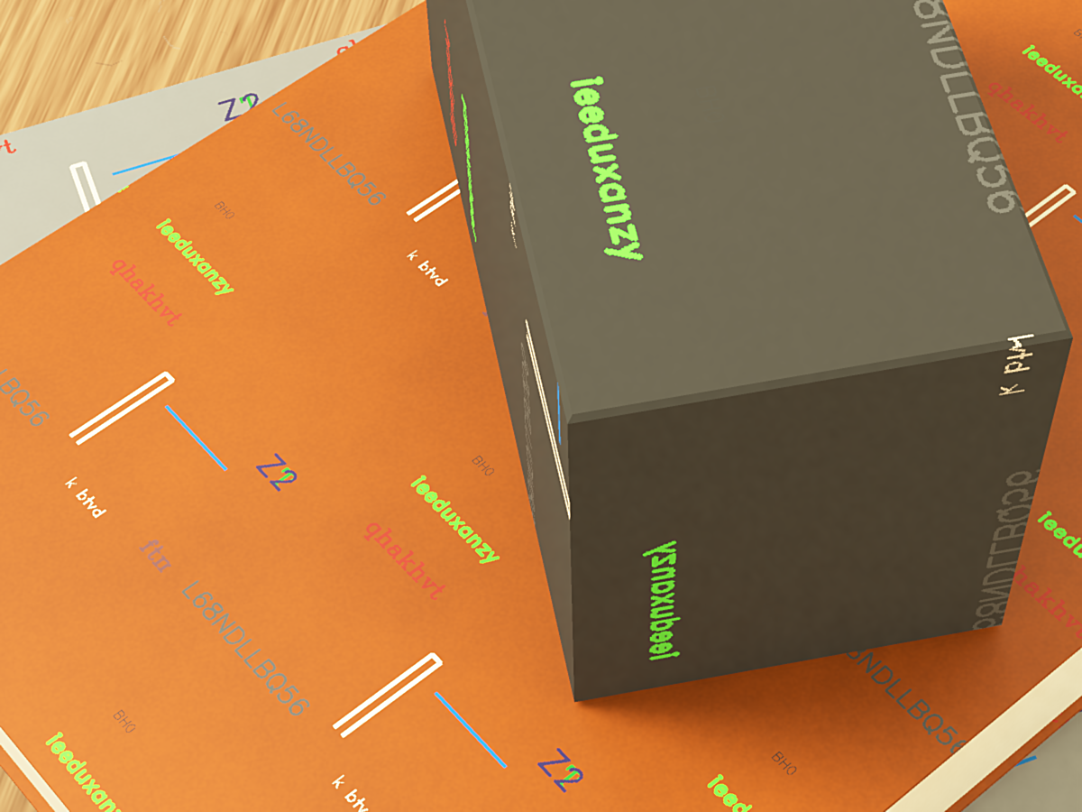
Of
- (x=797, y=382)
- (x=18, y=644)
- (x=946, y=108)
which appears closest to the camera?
(x=797, y=382)

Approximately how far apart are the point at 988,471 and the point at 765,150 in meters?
0.053

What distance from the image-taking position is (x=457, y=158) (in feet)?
1.408

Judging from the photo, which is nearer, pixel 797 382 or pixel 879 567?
pixel 797 382

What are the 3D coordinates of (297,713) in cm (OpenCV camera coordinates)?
(-3.6, 4.6, 38.2)

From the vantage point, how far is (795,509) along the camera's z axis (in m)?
0.348

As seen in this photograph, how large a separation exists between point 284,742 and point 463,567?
3.9 cm

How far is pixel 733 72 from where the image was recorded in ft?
1.158

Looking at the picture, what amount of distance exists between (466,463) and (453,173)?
0.060m

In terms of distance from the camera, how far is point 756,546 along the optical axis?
13.95 inches

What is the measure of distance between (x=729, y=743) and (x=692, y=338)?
0.254ft

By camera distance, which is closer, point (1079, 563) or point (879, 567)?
point (879, 567)

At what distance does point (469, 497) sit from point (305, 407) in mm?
32

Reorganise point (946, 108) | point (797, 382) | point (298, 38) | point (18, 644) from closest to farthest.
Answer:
point (797, 382) < point (946, 108) < point (18, 644) < point (298, 38)

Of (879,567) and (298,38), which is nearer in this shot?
(879,567)

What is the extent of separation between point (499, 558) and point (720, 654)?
0.131ft

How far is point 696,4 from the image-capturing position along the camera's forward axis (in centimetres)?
36.0

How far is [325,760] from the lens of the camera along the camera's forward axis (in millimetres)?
378

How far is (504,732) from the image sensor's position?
1.245 ft

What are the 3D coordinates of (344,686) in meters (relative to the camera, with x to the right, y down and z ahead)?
(-0.029, 0.042, 0.385)

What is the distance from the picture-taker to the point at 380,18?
0.538 m

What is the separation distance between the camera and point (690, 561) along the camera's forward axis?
0.354 meters

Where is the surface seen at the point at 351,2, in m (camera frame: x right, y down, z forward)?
(-0.040, -0.085, 0.541)
